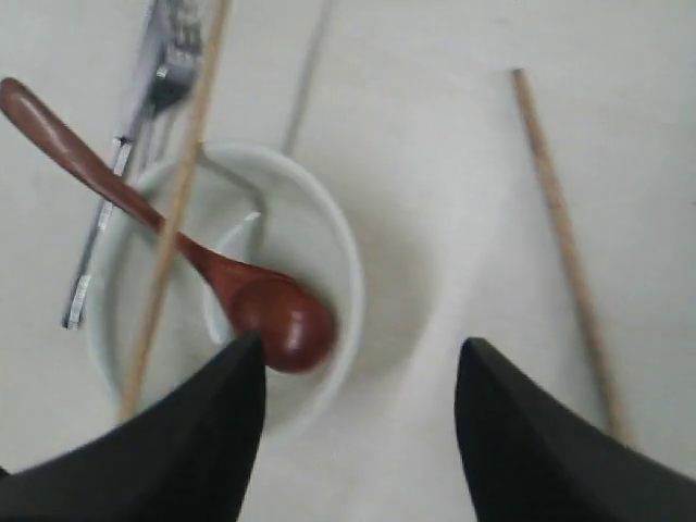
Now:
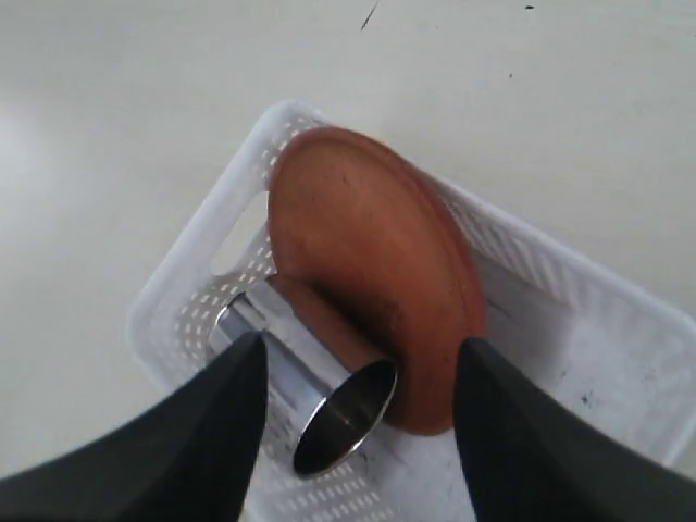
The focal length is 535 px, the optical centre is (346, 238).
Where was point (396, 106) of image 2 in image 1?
out of view
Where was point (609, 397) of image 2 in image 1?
out of view
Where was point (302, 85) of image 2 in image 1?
out of view
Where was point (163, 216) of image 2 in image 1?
out of view
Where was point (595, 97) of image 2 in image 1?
out of view
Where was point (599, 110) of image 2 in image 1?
out of view
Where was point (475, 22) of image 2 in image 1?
out of view
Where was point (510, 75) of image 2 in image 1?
out of view
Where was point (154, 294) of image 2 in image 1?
out of view
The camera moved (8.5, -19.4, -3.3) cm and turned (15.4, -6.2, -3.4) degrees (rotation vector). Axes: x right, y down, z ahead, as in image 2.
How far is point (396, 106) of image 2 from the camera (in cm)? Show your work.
Same point in image 1: out of view, so can't triangulate
Depth by eye ~ 34.0 cm
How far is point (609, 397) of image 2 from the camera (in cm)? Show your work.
Same point in image 1: out of view, so can't triangulate
Depth by eye ~ 24.1 cm
